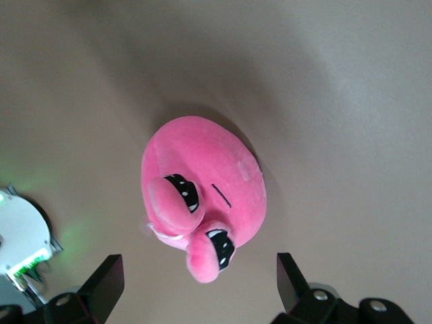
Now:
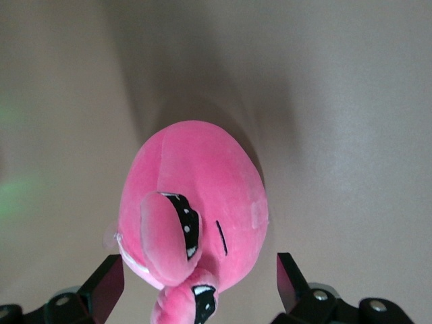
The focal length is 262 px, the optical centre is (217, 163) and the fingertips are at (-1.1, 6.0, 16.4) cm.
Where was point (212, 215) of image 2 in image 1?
[207, 181]
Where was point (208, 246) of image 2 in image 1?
[212, 204]
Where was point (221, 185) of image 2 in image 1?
[205, 157]
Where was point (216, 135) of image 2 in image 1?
[192, 122]
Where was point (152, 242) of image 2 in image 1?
[160, 207]
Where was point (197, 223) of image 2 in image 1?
[194, 189]
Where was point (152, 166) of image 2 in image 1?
[153, 164]
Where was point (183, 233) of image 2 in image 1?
[182, 196]
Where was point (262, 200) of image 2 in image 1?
[248, 157]
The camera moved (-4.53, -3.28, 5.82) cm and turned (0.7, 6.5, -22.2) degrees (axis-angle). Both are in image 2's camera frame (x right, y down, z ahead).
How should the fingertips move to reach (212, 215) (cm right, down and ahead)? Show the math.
In image 1: (207, 181)
Lens distortion: small
Without the rotation = (207, 181) rotated by (-0.7, -6.5, 22.2) degrees = (171, 173)
Parallax in y = 173 - 215 = -42 px
Pixels from centre = 173 - 163 = 10 px
Depth = (focal length * move down - pixels from centre * move ahead) / parallax = (262 * (-3.28) - 10 * 5.82) / (-42) = (-859.36 - 58.2) / (-42) = -917.56 / (-42) = 21.8 cm
Right of the camera = (x - centre x) * depth / focal length = (212 - 217) * 21.8 / 262 = -0.4 cm
Down from the camera = (y - centre y) * depth / focal length = (215 - 163) * 21.8 / 262 = 4.3 cm
Offset = (right, down, depth) - fingertips = (-0.4, 4.3, 21.8) - (-1.1, 6.0, 16.4) = (0.7, -1.7, 5.4) cm
Between the fingers? no
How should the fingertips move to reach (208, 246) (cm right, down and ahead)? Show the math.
In image 1: (212, 204)
Lens distortion: small
Without the rotation = (212, 204) rotated by (-0.7, -6.5, 22.2) degrees = (167, 197)
Parallax in y = 197 - 246 = -49 px
Pixels from centre = 197 - 163 = 34 px
Depth = (focal length * move down - pixels from centre * move ahead) / parallax = (262 * (-3.28) - 34 * 5.82) / (-49) = (-859.36 - 197.88) / (-49) = -1057.24 / (-49) = 21.6 cm
Right of the camera = (x - centre x) * depth / focal length = (208 - 217) * 21.6 / 262 = -0.7 cm
Down from the camera = (y - centre y) * depth / focal length = (246 - 163) * 21.6 / 262 = 6.8 cm
Offset = (right, down, depth) - fingertips = (-0.7, 6.8, 21.6) - (-1.1, 6.0, 16.4) = (0.4, 0.8, 5.2) cm
Between the fingers? no
